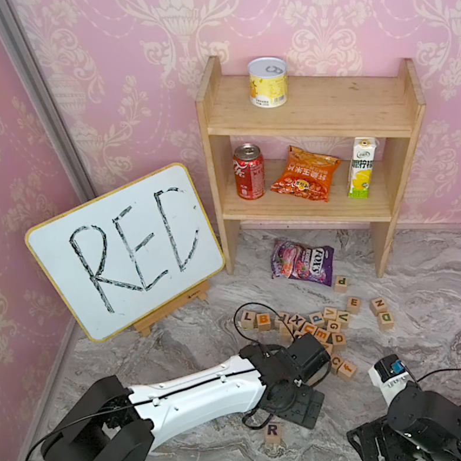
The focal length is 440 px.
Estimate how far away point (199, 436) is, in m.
0.87
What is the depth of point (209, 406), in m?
0.53
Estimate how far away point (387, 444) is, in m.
0.60
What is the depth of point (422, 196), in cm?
118.5
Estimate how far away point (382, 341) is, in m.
1.01
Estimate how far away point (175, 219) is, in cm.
97.0
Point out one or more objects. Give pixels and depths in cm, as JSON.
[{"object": "red soda can", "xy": [248, 164], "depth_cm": 90.9}, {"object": "whiteboard with yellow rim", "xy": [121, 256], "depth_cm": 91.4}, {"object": "orange snack bag", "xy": [309, 174], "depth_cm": 98.8}, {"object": "green white drink carton", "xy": [361, 166], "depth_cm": 92.4}, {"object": "purple candy bag", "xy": [289, 259], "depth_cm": 111.0}]
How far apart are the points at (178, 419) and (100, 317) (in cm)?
52.2
